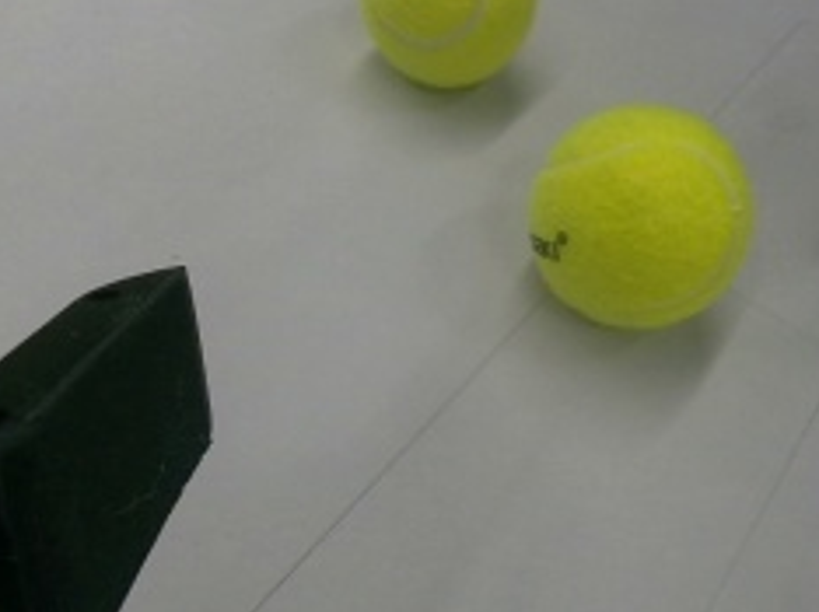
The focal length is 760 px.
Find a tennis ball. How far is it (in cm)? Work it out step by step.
Location: (446, 1)
Edges: (365, 20), (530, 20)
Span in the image = 530 - 365 = 165 px
Physical span ≈ 6.0 cm
Distance = focal length * physical span / span in the image = 760 * 6.0 / 165 = 27.6 cm
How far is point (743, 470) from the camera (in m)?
0.229
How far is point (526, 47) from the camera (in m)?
0.330
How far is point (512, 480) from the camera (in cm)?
21.6
